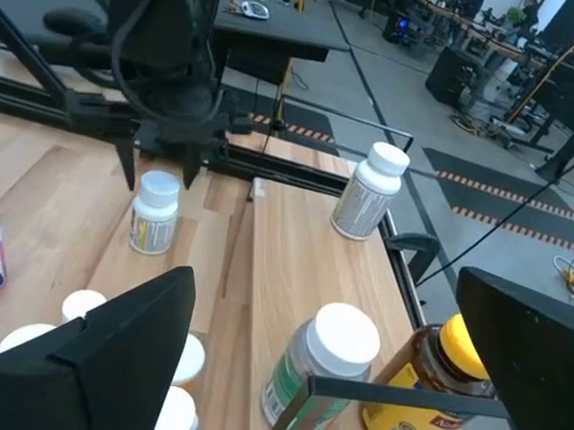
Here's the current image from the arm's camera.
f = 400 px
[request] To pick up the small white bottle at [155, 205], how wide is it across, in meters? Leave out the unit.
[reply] 0.048
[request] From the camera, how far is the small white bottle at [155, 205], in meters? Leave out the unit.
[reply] 0.447
